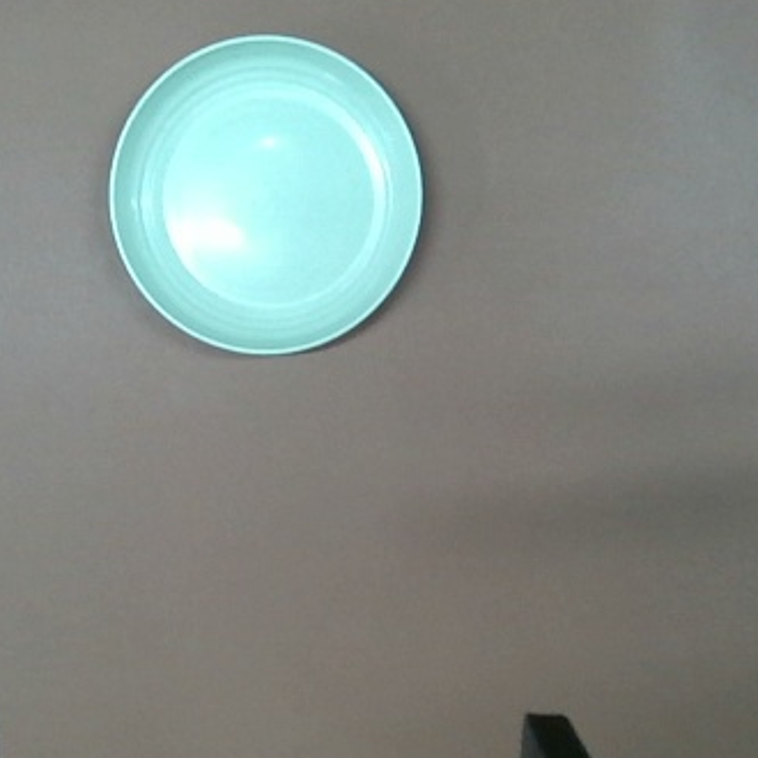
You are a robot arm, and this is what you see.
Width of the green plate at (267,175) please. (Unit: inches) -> About 7.8 inches.
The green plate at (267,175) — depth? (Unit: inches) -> About 23.0 inches.
